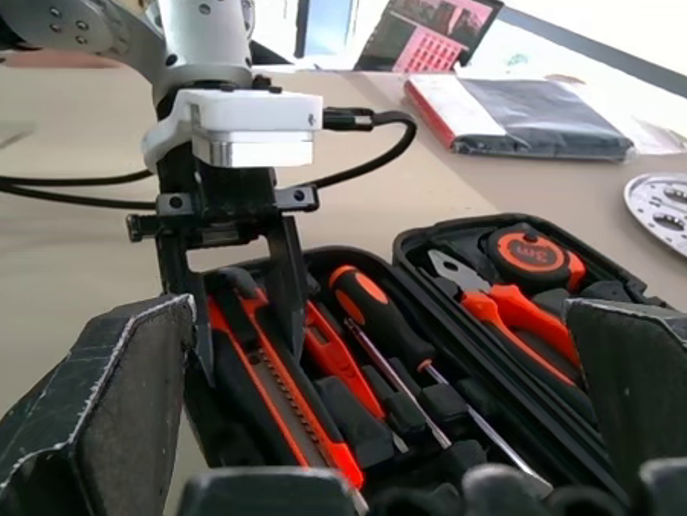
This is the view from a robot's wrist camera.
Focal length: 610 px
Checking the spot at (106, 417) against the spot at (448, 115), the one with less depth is the spot at (106, 417).
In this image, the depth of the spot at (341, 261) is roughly 35.8 centimetres.
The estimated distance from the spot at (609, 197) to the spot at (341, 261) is 32.8 centimetres.
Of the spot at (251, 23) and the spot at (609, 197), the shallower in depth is the spot at (251, 23).
